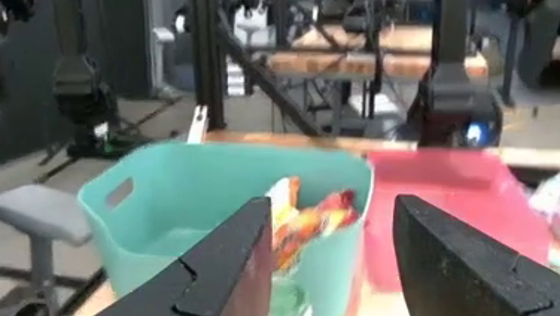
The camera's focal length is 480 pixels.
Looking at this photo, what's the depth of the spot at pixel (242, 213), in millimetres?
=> 98 millimetres
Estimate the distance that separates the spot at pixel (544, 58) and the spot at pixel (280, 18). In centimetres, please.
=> 186.5 centimetres
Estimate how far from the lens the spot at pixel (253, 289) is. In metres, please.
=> 0.082 metres
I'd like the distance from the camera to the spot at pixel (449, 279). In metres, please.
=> 0.084 metres
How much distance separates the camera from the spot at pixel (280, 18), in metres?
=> 2.076 metres
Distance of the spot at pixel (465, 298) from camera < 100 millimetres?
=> yes
